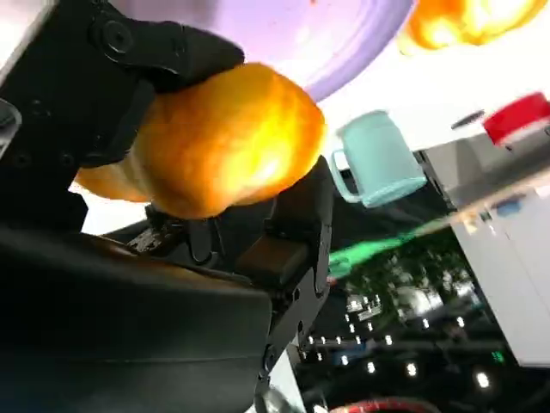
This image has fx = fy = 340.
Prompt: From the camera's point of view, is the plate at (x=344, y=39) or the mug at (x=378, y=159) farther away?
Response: mug

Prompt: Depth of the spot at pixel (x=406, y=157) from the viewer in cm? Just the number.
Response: 39

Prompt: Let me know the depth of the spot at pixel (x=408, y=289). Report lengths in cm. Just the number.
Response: 404

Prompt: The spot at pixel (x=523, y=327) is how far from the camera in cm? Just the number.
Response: 223

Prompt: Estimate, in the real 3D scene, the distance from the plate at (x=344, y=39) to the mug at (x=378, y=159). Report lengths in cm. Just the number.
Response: 18

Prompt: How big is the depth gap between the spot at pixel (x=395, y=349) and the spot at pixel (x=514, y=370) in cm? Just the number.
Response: 66

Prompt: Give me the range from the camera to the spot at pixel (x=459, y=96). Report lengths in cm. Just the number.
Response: 44

